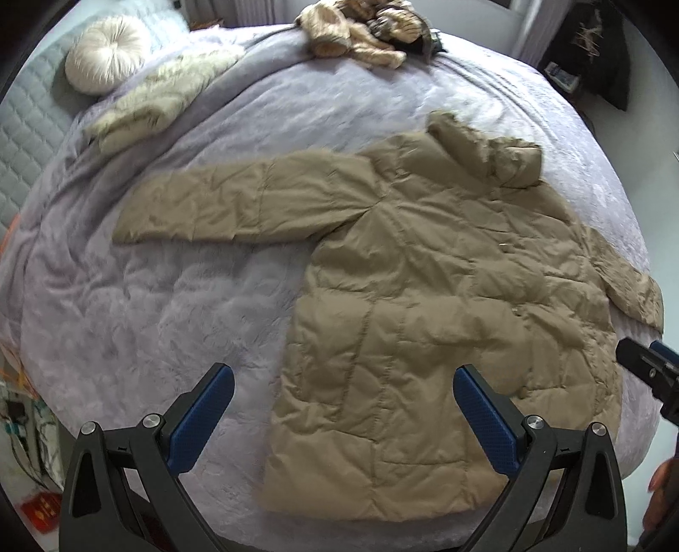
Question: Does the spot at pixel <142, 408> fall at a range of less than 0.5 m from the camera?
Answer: yep

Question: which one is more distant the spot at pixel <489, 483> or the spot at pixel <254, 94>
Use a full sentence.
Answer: Out of the spot at pixel <489, 483> and the spot at pixel <254, 94>, the one further from the camera is the spot at pixel <254, 94>.

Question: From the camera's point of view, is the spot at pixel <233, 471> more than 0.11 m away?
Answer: yep

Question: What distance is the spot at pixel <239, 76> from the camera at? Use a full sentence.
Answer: The camera sees the spot at pixel <239, 76> at a depth of 0.448 m.

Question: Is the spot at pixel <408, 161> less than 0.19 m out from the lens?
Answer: nope

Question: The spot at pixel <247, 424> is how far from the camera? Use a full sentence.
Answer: From the lens, the spot at pixel <247, 424> is about 0.243 m away.

